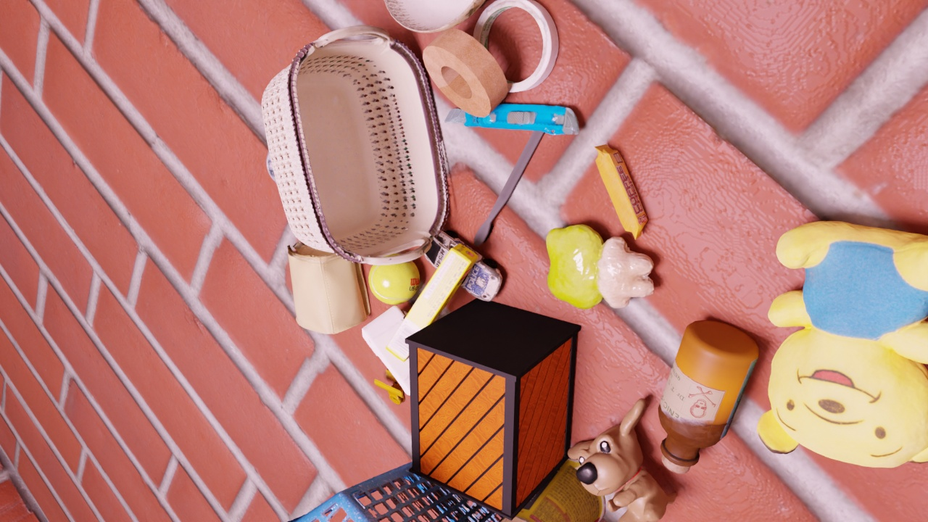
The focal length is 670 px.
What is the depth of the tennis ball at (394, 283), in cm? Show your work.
Opposite edges: (368, 283), (420, 283)
True size parallel to the image plane ≈ 6.7 cm
Apparent size = 420 − 368 = 52 px
Depth = focal length × true size / apparent size = 670 × 6.7 / 52 = 86.3 cm
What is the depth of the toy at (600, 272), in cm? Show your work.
Opposite edges: (549, 267), (653, 267)
True size parallel to the image plane ≈ 10.7 cm
Apparent size = 653 − 549 = 104 px
Depth = focal length × true size / apparent size = 670 × 10.7 / 104 = 68.9 cm
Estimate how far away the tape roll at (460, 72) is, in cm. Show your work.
Opposite edges: (434, 39), (497, 105)
True size parallel to the image plane ≈ 9.5 cm
Apparent size = √((497 − 434)² + (105 − 39)²) = 91 px
Depth = focal length × true size / apparent size = 670 × 9.5 / 91 = 69.9 cm
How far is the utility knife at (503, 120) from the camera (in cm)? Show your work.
Opposite edges: (448, 114), (578, 121)
True size parallel to the image plane ≈ 13.9 cm
Apparent size = √((578 − 448)² + (121 − 114)²) = 130 px
Depth = focal length × true size / apparent size = 670 × 13.9 / 130 = 71.6 cm
